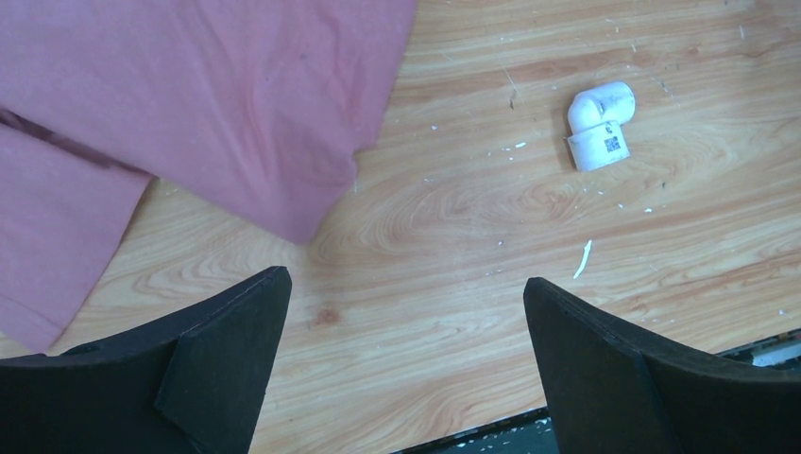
the white fitting at pixel (x=602, y=108) forward separation from the fingertips along the gripper's pointing direction - 0.177 m.
the white fitting at pixel (x=602, y=108) horizontal side vs hand - Right.
